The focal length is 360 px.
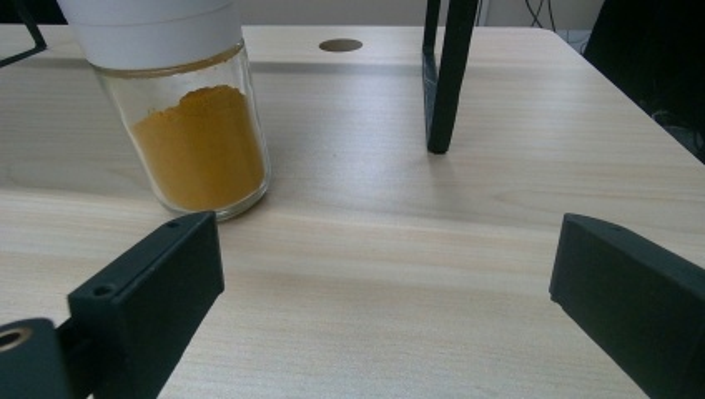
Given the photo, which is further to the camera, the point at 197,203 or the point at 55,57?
the point at 55,57

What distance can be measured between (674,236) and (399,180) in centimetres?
13.3

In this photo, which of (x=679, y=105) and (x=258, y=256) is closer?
(x=258, y=256)

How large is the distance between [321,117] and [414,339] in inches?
7.14

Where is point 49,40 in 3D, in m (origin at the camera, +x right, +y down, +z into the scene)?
(-0.368, -0.193, 0.437)

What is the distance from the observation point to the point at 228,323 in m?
0.14

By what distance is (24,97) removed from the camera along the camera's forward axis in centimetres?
30.7

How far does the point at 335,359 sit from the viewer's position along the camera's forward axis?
127 millimetres

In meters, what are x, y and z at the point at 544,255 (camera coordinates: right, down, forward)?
(0.087, 0.025, 0.162)

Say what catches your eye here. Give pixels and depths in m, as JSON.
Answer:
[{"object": "jar", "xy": [178, 107], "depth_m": 0.142}]

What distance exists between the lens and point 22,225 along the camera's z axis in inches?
7.22

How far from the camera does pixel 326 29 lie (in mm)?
452

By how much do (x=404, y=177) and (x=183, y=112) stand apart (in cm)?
12.0

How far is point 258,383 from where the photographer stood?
12.1 cm

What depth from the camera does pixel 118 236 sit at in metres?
0.18

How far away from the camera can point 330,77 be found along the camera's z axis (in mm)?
327

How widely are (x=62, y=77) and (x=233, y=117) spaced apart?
0.994 ft
